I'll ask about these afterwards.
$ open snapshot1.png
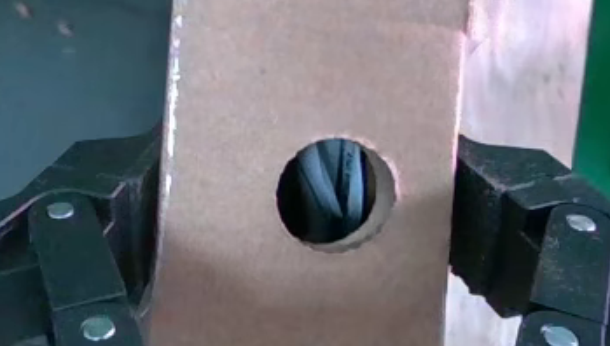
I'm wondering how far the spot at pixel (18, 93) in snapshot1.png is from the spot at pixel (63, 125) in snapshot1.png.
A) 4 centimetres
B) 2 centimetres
A)
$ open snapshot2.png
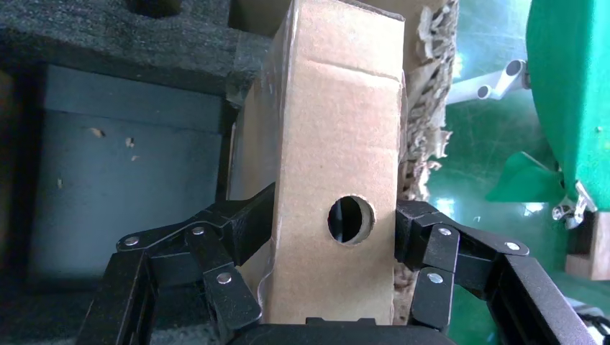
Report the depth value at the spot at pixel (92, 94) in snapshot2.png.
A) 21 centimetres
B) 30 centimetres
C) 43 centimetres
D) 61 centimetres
B)
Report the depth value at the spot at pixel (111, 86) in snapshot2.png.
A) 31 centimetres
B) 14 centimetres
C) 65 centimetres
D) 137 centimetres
A)
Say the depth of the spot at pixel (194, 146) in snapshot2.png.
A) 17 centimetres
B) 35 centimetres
B)
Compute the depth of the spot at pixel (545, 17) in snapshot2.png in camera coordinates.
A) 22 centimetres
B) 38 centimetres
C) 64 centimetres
C)
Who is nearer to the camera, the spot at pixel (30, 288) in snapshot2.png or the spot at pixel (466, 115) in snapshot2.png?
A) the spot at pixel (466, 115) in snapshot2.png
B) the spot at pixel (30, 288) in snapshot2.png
B)
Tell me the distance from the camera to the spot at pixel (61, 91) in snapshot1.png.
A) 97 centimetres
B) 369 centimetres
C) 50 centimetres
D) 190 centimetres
C)
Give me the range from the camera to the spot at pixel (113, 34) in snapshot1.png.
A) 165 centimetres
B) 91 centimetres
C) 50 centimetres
C)
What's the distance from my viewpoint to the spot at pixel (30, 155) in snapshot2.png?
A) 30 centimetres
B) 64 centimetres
A)
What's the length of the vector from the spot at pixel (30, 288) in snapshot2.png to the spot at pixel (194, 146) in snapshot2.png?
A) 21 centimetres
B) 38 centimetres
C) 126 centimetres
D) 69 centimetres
A)
